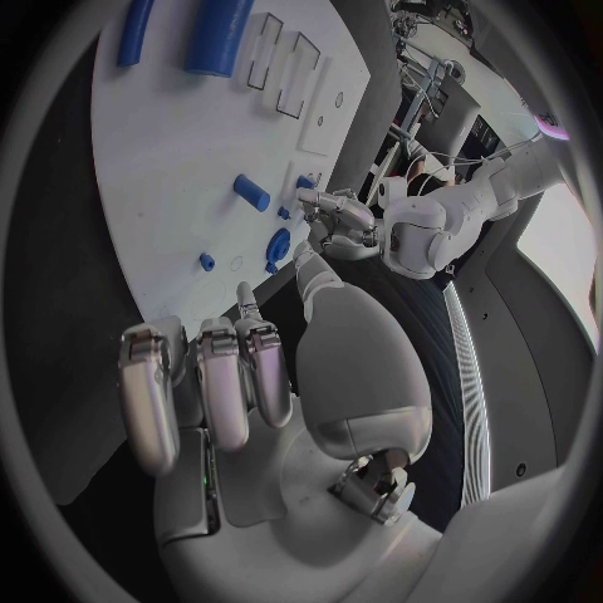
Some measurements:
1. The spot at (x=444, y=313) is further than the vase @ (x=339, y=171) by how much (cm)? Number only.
Not in the image
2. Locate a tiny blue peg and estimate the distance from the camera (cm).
(x=206, y=260), 15.6 cm
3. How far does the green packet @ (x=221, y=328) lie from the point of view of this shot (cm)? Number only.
Not found
